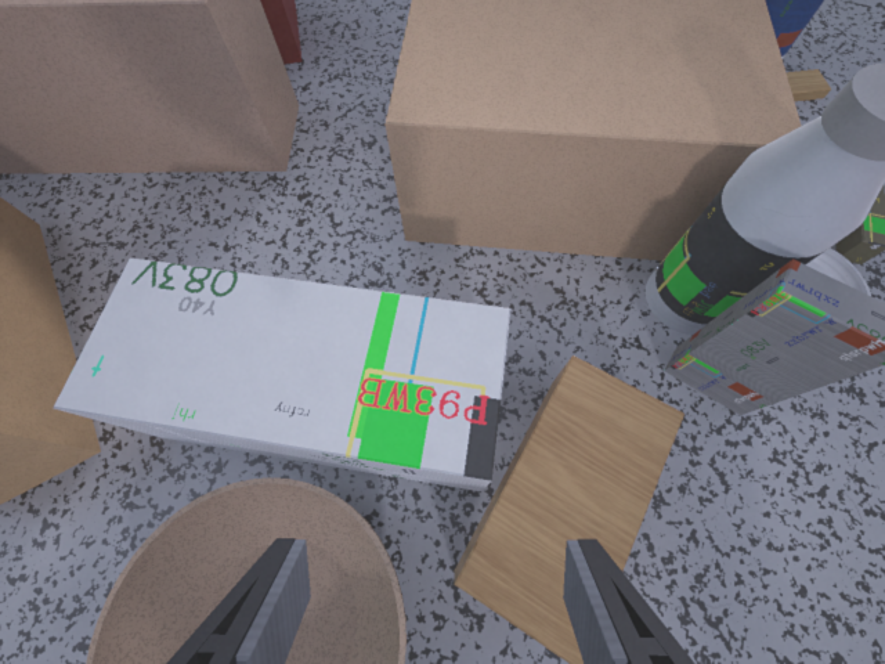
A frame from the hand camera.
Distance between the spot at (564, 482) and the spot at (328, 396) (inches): 4
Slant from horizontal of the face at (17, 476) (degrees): 90
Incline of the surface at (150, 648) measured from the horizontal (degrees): 51
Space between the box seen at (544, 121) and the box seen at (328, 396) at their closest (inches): 3
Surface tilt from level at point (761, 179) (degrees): 68
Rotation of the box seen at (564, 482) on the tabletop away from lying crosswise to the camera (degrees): 59
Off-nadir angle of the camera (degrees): 23
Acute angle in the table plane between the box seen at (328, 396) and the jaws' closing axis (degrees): 9
